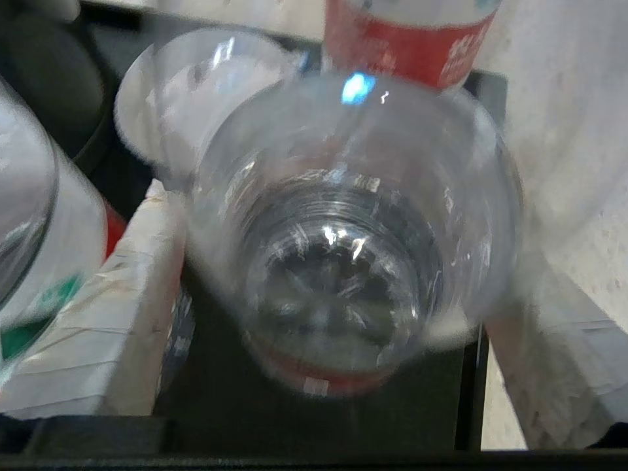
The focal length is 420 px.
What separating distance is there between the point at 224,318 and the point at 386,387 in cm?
7.9

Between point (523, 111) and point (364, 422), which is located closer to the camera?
point (364, 422)

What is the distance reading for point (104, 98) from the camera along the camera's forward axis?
22.2cm

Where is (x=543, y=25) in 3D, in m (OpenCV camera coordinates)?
(0.151, -0.139, 0.288)

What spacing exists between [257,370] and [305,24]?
0.22m

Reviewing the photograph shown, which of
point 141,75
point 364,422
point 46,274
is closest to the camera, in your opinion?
point 46,274

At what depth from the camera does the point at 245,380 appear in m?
0.18

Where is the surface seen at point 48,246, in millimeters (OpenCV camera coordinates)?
(-57, 2, 87)

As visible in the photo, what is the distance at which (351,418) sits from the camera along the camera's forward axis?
180mm

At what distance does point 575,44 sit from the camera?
0.925ft

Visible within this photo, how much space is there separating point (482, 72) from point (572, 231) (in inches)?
4.42

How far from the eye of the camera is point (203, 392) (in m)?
0.18

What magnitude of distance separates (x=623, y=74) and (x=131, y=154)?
0.30 metres

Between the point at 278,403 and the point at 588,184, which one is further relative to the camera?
the point at 588,184

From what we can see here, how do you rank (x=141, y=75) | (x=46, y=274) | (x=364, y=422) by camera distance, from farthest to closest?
(x=141, y=75) → (x=364, y=422) → (x=46, y=274)

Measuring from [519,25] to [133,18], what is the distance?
0.824 feet

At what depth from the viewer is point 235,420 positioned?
17.7cm

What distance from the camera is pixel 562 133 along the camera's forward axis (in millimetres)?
253

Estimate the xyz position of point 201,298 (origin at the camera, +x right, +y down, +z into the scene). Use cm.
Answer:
(-5.3, 3.0, 19.6)

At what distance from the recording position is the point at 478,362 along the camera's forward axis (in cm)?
19.3

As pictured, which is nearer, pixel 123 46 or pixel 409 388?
pixel 409 388

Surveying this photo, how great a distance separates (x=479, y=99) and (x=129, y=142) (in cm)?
20.4

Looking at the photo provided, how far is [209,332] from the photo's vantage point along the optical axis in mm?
190
